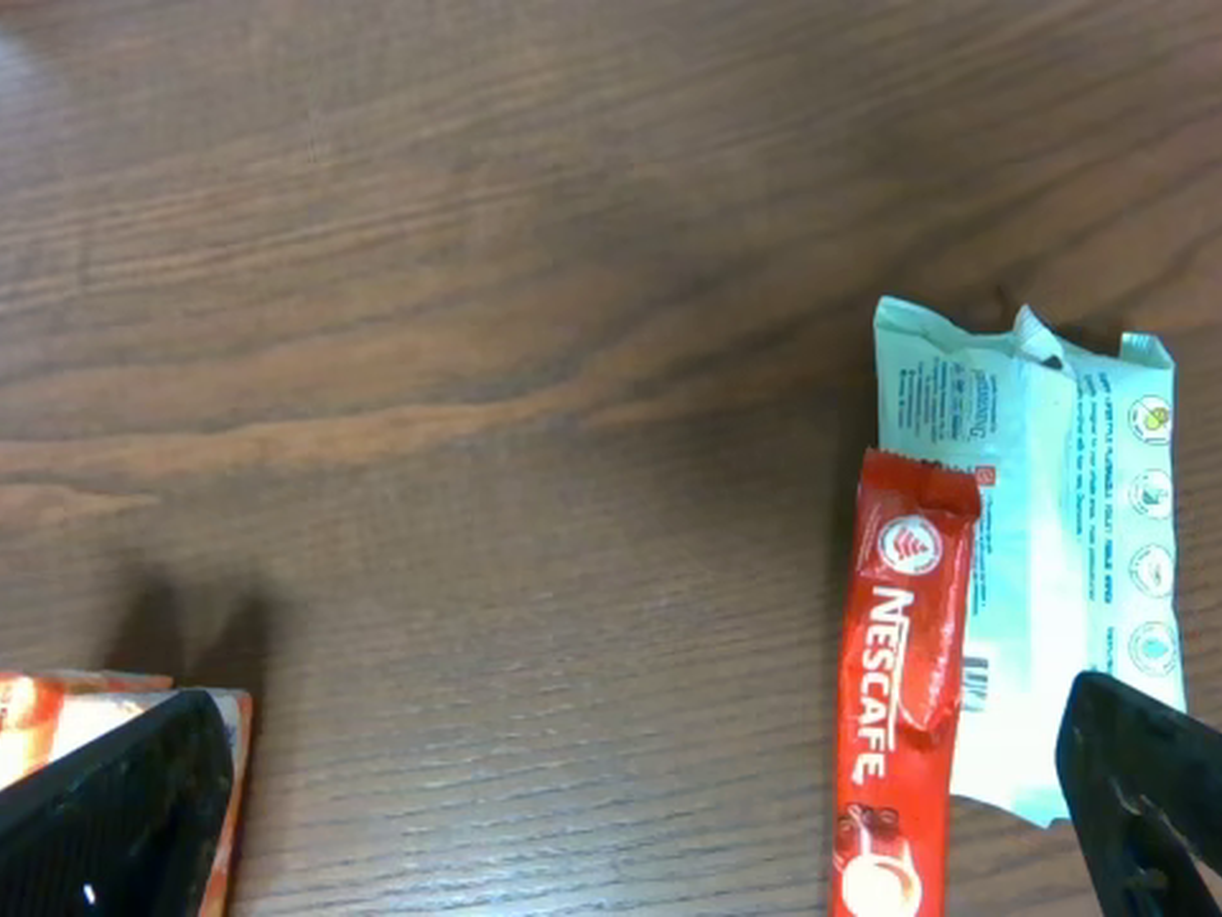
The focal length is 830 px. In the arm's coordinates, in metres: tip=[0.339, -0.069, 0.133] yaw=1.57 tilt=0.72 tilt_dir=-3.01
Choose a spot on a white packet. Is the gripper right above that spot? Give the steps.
White packet: at (994, 398)
Where the gripper would land: (685, 722)
Offset right in the picture ≈ 0.084 m
Offset up in the picture ≈ 0.083 m
Picture right, in the arm's axes = (cos(yaw), sin(yaw)) = (cos(1.57), sin(1.57)) = (0.001, 1.000)
Picture up, in the arm's axes = (-sin(yaw), cos(yaw)) = (-1.000, 0.001)
Move = offset right · picture right + offset up · picture up = 0.084 · (0.001, 1.000) + 0.083 · (-1.000, 0.001) = (-0.083, 0.084) m
Goal = tip + move = (0.339, -0.069) + (-0.083, 0.084) = (0.256, 0.015) m
Length of the move = √((-0.083)² + 0.084²) = 0.118 m
Lined up (within 0.02 m)? 0.118 ≥ 0.02, so no
